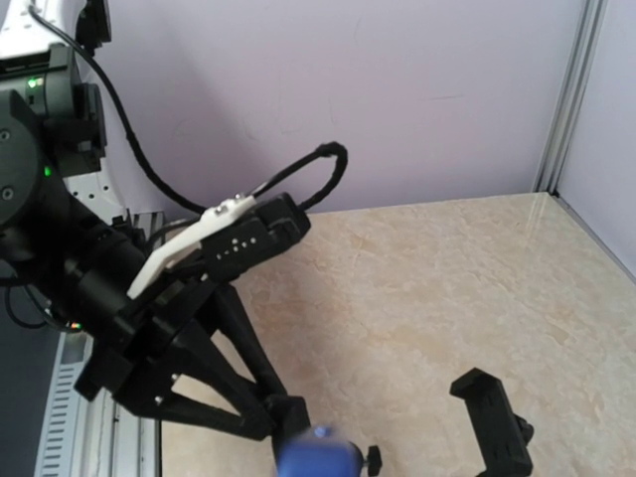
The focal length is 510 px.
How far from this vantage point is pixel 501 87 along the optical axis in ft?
2.73

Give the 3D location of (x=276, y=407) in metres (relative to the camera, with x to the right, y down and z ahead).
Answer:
(-0.021, 0.098, 0.285)

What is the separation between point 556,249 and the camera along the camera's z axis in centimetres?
77.9

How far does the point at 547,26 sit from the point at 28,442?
37.77 inches

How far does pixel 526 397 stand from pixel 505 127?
1.704 feet

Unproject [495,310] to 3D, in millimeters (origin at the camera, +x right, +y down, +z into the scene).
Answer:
(250, 98, 669)

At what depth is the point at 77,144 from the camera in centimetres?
28.3

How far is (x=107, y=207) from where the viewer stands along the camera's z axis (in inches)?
21.14

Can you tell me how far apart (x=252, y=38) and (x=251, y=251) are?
55.2 cm

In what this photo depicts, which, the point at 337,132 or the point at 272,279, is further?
the point at 337,132

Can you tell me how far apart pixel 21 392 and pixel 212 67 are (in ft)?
1.66

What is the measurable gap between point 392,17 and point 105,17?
0.43 meters

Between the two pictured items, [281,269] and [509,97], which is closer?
[281,269]

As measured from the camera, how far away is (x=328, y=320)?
25.65 inches

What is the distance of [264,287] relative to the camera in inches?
27.51

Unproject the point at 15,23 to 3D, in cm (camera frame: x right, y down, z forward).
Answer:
(-21.0, -15.2, 31.1)

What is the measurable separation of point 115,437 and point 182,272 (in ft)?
1.09

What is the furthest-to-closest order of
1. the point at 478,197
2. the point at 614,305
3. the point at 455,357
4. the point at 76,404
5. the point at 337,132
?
the point at 478,197
the point at 337,132
the point at 614,305
the point at 455,357
the point at 76,404

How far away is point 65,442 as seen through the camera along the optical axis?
489 mm

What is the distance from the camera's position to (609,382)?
56.8cm

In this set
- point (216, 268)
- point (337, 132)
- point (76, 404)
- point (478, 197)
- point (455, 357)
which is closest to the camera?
point (216, 268)

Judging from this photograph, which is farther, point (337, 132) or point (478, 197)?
point (478, 197)

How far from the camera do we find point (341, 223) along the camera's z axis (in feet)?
2.71
